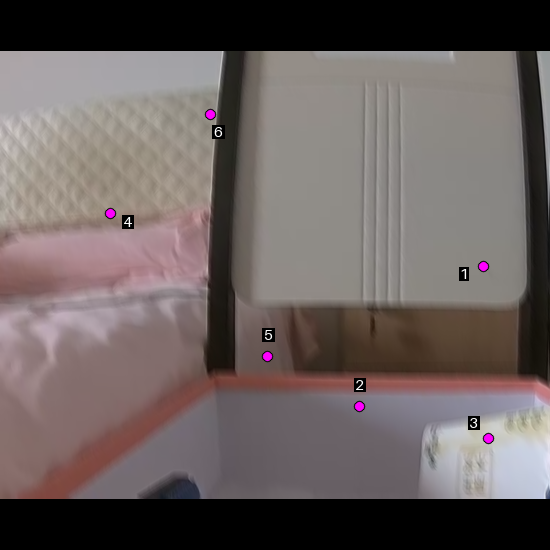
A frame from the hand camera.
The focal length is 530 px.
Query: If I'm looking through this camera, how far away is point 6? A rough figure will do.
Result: 129 centimetres
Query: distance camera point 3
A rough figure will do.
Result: 31 centimetres
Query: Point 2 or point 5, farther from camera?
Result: point 5
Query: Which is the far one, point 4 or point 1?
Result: point 4
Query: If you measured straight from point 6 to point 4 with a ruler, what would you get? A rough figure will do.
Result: 34 centimetres
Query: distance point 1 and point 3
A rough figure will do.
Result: 22 centimetres
